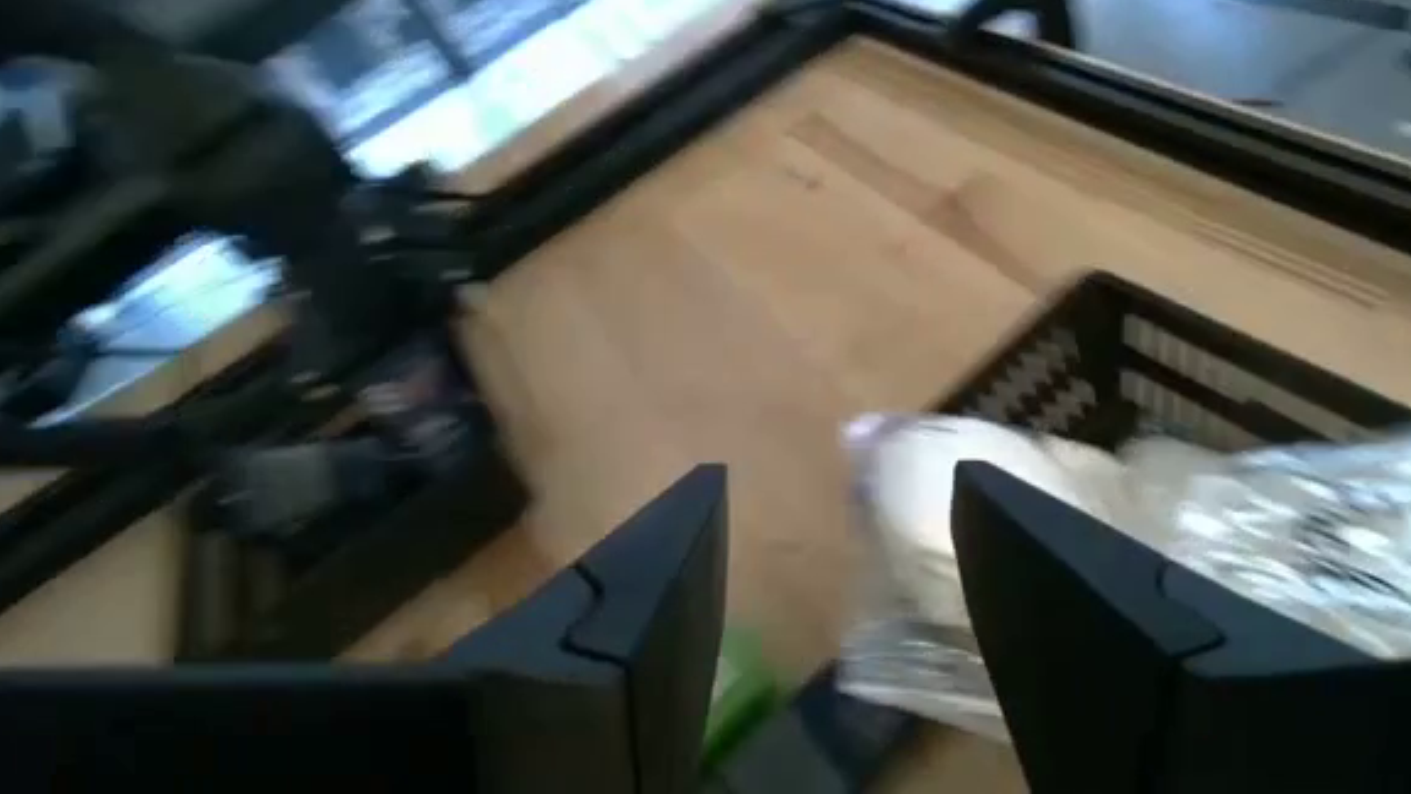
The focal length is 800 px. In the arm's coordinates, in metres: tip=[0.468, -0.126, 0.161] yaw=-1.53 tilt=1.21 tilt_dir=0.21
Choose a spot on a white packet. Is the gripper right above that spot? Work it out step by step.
White packet: pixel (914, 481)
Spot straight below the gripper: below the picture
Gap right in the picture: about -0.008 m
Gap up in the picture: about 0.060 m
Picture right, in the arm's axes = (cos(yaw), sin(yaw)) = (cos(-1.53), sin(-1.53)) = (0.041, -0.999)
Picture up, in the arm's axes = (-sin(yaw), cos(yaw)) = (0.999, 0.041)
Move = gap right * picture right + gap up * picture up = -0.008 * (0.041, -0.999) + 0.060 * (0.999, 0.041) = (0.060, 0.010) m
New position = tip + move = (0.468, -0.126) + (0.060, 0.010) = (0.528, -0.116) m
Length of the move = sqrt(0.060^2 + 0.010^2) = 0.061 m
Lined up (within 0.02 m)? 0.061 >= 0.02, so no
